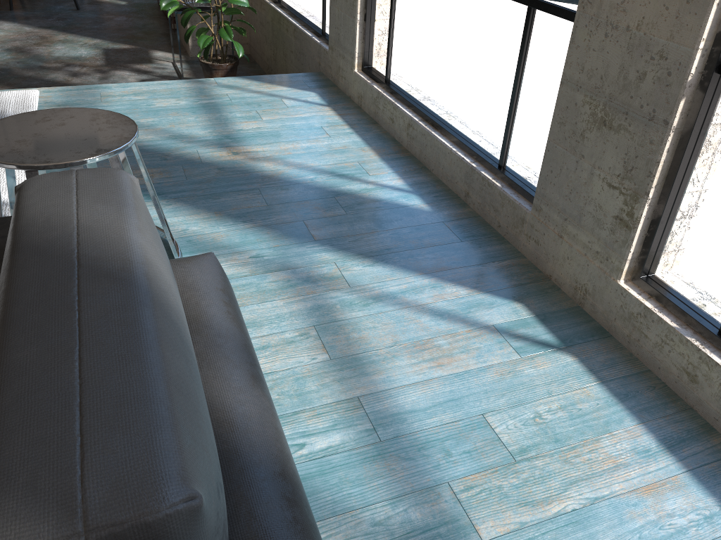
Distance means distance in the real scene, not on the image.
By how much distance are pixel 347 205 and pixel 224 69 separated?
288cm

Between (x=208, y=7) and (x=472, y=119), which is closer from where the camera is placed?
(x=472, y=119)

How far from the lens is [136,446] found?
24.5 inches

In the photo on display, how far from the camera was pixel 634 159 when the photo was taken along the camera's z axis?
1.73 metres

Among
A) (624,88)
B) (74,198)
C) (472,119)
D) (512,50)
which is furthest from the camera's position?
(472,119)

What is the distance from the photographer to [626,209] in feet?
5.87

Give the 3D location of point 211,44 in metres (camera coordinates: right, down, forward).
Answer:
(-1.14, -1.72, 4.76)

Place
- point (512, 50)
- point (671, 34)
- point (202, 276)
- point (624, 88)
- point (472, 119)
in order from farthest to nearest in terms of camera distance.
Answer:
point (472, 119), point (512, 50), point (624, 88), point (671, 34), point (202, 276)

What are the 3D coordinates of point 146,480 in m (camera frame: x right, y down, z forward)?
(-0.20, 0.20, 0.59)

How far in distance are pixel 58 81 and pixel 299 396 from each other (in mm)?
4582

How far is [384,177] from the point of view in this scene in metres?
2.81

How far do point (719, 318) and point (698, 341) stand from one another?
79mm

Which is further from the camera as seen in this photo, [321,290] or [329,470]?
[321,290]

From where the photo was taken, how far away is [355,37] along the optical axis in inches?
138

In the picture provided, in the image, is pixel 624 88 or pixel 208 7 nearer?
pixel 624 88

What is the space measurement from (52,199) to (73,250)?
18 centimetres

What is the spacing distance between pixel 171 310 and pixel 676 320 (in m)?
1.41

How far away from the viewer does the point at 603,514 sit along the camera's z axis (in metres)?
1.38

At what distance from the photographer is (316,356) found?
1776 millimetres

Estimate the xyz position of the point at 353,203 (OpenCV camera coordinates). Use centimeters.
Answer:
(-3, -27, 258)

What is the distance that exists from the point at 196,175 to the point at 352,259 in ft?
3.06

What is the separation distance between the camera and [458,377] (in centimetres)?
173

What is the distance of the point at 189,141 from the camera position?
304 cm
